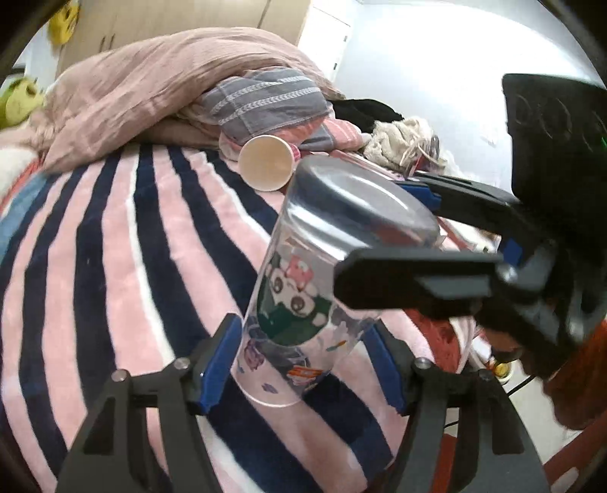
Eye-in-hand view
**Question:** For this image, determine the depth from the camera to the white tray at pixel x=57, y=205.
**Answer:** I can't answer that: there isn't a white tray in the photo.

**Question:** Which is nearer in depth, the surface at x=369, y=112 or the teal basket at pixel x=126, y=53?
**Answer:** There isn't a teal basket in this view.

